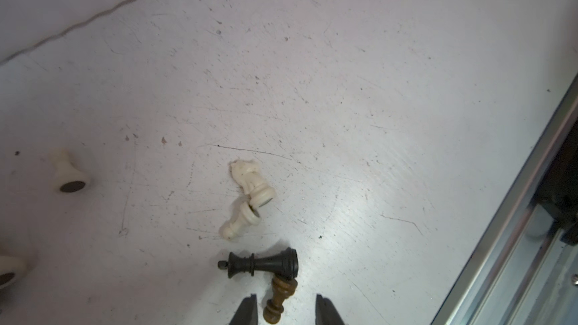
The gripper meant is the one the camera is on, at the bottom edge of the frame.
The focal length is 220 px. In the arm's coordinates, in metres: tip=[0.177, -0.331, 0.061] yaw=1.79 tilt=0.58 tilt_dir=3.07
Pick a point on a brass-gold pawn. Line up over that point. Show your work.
Brass-gold pawn: pixel (284, 286)
Spot straight below the gripper: (272, 279)
Error right in the picture: about 0.006 m
Error up in the picture: about -0.003 m
Picture right, in the arm's axes = (cos(yaw), sin(yaw)) = (cos(1.79), sin(1.79)) = (-0.217, 0.976)
Picture up, in the arm's axes = (-sin(yaw), cos(yaw)) = (-0.976, -0.217)
Move = error right * picture right + error up * picture up = 0.006 * (-0.217, 0.976) + (-0.003) * (-0.976, -0.217) = (0.002, 0.007) m
Target = tip + move = (0.177, -0.331) + (0.002, 0.007) = (0.179, -0.324) m
Length of the move = sqrt(0.002^2 + 0.007^2) = 0.007 m
Lined up to begin with (within 0.02 m)? 0.007 < 0.02, so yes
